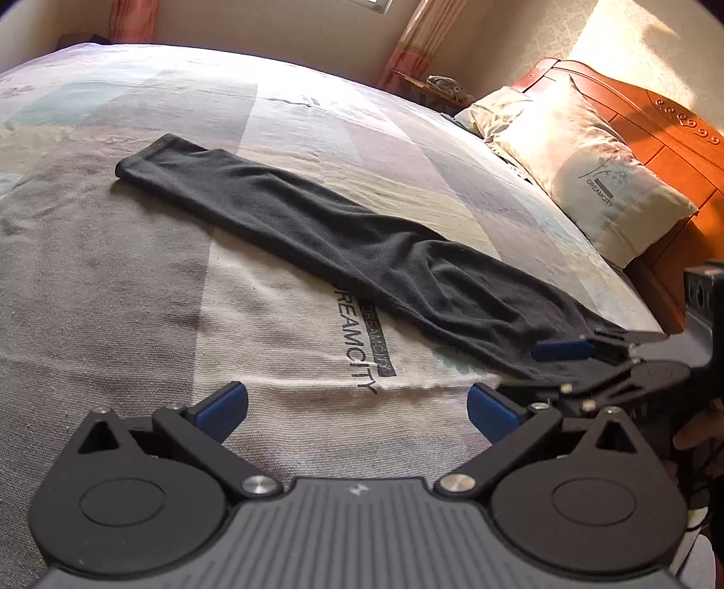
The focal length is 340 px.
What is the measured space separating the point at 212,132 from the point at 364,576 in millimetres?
458

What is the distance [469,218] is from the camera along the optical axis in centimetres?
46.9

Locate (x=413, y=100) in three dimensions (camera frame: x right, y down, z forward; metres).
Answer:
(0.307, -1.182, 1.649)

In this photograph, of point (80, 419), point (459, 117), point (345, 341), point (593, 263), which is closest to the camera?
point (80, 419)

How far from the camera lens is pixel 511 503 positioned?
0.167 feet

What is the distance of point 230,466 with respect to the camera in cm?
6.6

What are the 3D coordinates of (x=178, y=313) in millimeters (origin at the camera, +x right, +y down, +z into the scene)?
(-110, 3, 186)

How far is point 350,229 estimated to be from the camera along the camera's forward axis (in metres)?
0.315

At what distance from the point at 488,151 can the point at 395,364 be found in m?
1.105

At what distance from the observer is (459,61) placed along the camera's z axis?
1.853 meters

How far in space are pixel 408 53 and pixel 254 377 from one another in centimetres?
231.0

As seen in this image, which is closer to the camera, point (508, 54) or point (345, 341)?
point (345, 341)

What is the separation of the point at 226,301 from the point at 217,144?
250mm

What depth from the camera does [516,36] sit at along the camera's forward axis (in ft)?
4.587

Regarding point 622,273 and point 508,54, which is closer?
point 622,273

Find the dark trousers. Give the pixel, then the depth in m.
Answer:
[362, 245], 0.314 m

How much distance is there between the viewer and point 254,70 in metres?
0.726

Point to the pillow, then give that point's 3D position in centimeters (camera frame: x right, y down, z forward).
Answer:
(602, 177), at (69.0, -37.2, 72.5)

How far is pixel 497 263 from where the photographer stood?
39.0cm
